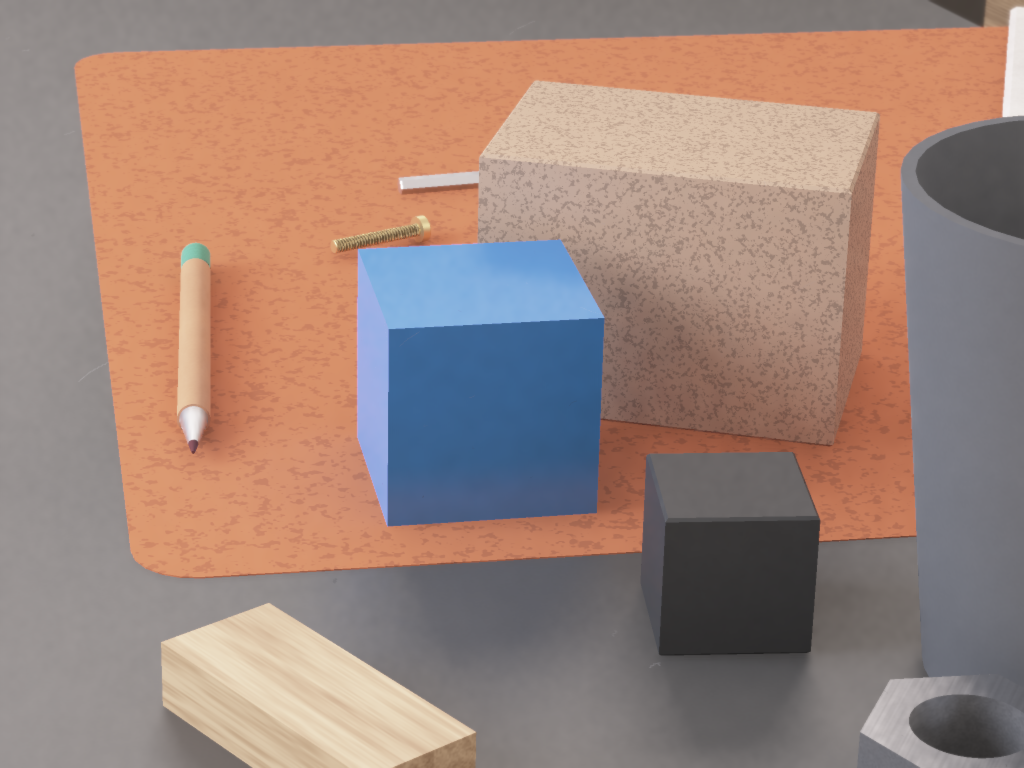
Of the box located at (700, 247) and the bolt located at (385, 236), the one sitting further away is the bolt.
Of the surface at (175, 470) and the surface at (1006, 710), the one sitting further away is the surface at (175, 470).
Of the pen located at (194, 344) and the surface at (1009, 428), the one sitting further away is the pen located at (194, 344).
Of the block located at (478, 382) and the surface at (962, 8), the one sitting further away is the surface at (962, 8).
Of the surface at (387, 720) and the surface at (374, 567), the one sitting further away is the surface at (374, 567).
